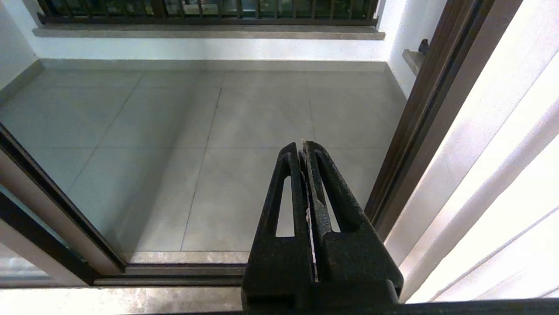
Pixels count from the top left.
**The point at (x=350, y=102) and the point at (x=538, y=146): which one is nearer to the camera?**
The point at (x=538, y=146).

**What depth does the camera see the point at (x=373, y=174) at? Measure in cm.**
128.9 cm.

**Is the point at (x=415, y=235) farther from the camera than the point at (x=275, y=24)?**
No.

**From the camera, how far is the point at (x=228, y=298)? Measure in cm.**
102.9 cm.

